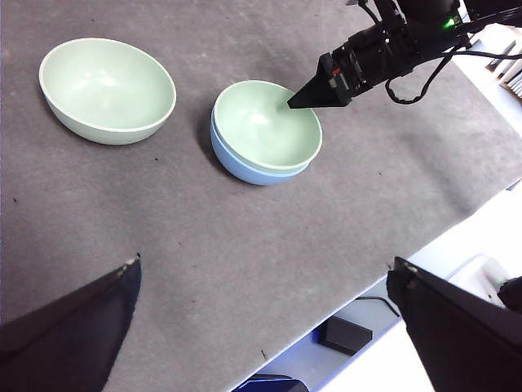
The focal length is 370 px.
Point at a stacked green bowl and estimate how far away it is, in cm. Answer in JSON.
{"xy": [266, 126], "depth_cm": 52.2}
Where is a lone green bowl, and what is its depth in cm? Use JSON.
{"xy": [106, 86], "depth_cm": 45.7}
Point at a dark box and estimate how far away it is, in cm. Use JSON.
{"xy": [347, 335], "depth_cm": 132.1}
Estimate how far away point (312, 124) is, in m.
0.50
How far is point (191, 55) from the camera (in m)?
0.57
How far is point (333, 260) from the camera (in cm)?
47.3
